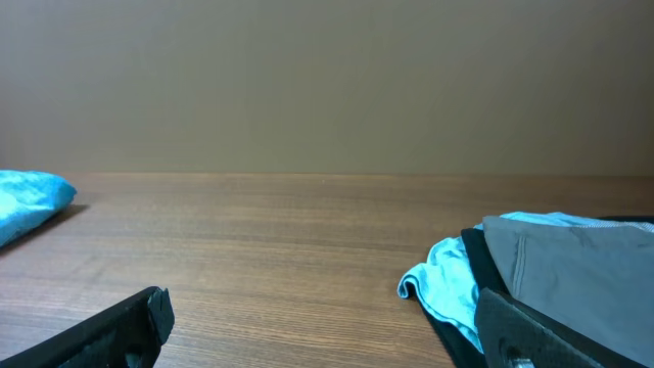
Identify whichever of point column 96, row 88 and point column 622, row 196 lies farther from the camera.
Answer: point column 96, row 88
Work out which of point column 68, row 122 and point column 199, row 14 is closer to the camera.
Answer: point column 199, row 14
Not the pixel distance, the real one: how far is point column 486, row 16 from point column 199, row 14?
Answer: 45.4 centimetres
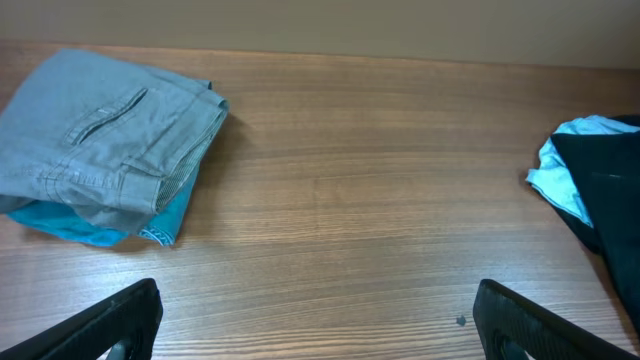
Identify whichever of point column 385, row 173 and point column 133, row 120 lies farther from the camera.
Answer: point column 385, row 173
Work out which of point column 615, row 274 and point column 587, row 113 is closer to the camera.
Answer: point column 615, row 274
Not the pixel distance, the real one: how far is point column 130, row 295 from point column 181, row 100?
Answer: 41.4 centimetres
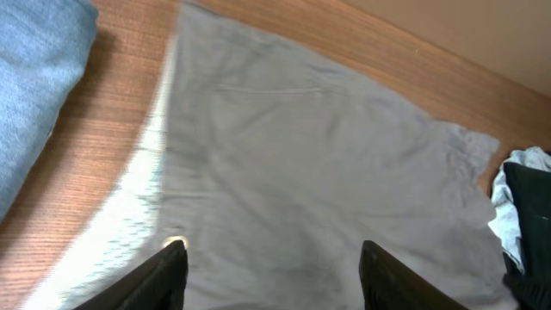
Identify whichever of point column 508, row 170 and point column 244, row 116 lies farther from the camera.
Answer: point column 508, row 170
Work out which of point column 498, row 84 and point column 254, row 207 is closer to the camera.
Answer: point column 254, row 207
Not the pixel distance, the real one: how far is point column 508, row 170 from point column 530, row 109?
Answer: 22.6 centimetres
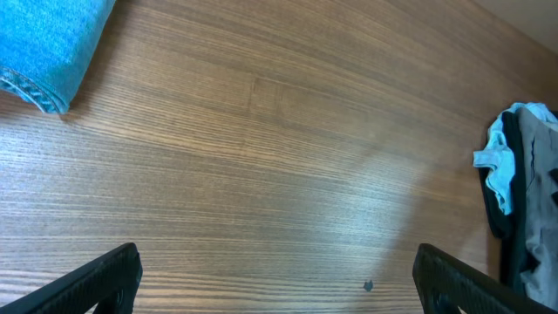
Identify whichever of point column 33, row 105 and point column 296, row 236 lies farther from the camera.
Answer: point column 296, row 236
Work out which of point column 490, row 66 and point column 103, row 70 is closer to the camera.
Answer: point column 103, row 70
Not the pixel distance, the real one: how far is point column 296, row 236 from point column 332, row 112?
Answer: 16.3 centimetres
